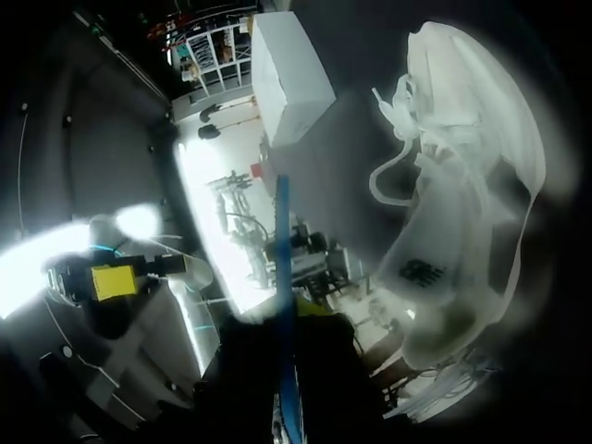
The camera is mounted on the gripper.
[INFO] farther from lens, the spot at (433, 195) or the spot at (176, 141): the spot at (176, 141)
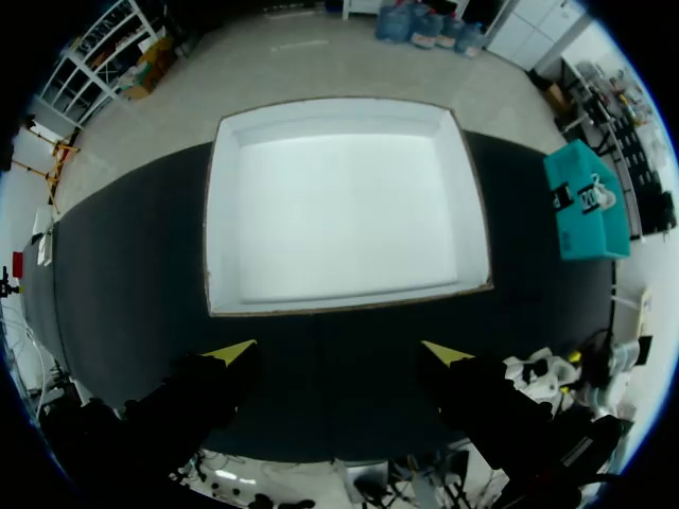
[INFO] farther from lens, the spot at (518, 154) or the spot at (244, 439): the spot at (518, 154)
